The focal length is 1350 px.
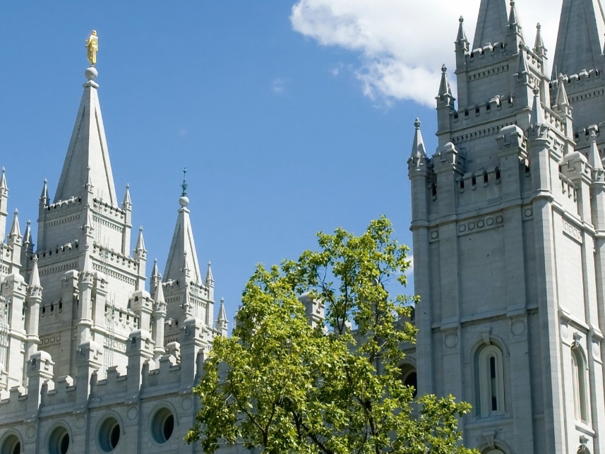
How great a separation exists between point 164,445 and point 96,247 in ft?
49.5

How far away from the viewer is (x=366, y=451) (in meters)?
21.8

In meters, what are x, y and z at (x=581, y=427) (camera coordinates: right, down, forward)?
(8.13, 5.85, 39.65)

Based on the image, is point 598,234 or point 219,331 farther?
point 219,331

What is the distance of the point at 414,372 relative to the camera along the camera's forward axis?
45.7 meters

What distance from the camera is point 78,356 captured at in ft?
183

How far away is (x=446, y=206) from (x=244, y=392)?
22.1m

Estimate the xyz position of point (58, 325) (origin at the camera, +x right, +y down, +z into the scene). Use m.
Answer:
(-10.85, 4.39, 59.54)

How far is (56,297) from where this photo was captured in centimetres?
6022

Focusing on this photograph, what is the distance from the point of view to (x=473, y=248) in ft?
137

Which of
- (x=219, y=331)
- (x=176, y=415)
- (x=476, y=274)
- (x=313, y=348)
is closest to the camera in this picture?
(x=313, y=348)

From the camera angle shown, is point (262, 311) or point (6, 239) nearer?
point (262, 311)

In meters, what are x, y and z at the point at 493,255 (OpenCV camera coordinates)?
(5.82, 0.89, 41.41)

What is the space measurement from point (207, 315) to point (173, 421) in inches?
789

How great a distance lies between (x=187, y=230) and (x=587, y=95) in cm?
2884

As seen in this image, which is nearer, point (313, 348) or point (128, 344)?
point (313, 348)

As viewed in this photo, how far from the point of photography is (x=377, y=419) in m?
22.5

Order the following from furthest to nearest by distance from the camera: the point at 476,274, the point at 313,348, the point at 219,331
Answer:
1. the point at 219,331
2. the point at 476,274
3. the point at 313,348

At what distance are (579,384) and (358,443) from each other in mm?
19712

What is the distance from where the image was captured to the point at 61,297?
196 feet

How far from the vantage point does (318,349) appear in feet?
72.3

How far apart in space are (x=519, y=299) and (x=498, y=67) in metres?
8.98

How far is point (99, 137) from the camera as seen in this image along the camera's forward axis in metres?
65.4
